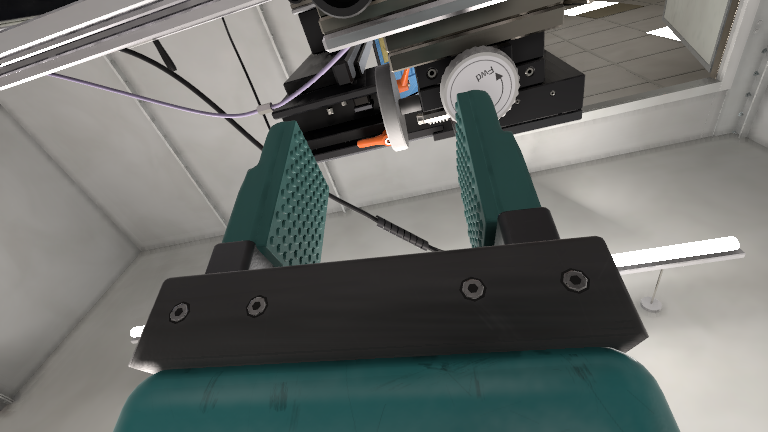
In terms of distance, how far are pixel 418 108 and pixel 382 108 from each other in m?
0.031

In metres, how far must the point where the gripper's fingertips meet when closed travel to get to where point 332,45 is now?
0.055

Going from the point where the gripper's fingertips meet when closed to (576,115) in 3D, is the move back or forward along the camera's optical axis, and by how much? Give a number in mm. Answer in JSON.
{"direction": "forward", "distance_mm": 46}

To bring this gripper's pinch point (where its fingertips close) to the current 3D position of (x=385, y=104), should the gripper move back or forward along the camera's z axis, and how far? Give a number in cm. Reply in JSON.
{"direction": "forward", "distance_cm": 6.0}

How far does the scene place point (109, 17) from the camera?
0.518 ft

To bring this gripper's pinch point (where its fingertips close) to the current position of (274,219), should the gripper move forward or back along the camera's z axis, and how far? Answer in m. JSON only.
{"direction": "back", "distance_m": 0.035}

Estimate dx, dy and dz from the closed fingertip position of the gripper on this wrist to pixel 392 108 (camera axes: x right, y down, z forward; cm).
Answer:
(0.5, -3.4, 6.1)

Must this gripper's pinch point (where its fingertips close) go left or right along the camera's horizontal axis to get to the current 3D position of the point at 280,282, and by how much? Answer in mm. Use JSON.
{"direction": "left", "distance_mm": 22}

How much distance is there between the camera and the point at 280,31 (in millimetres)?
1612

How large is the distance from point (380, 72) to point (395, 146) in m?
0.043

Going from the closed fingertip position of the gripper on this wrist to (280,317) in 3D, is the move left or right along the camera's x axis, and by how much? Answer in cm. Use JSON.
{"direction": "left", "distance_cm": 2.0}

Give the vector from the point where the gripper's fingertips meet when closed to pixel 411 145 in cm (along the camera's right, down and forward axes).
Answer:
(16.0, -38.3, 181.9)

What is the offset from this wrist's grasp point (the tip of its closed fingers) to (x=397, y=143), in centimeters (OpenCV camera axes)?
(0.8, -1.8, 7.6)

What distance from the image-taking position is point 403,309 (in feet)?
0.205

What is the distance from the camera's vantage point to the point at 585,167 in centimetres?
192.9

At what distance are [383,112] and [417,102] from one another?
0.029 meters

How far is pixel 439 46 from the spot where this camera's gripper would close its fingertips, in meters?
0.064

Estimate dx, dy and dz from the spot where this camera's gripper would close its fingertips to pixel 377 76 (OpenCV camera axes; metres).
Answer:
(-0.004, -0.054, 0.064)

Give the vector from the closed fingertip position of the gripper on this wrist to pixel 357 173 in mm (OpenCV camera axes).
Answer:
(-164, -236, 1946)

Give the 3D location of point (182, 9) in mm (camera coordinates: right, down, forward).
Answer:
(-94, -97, 157)
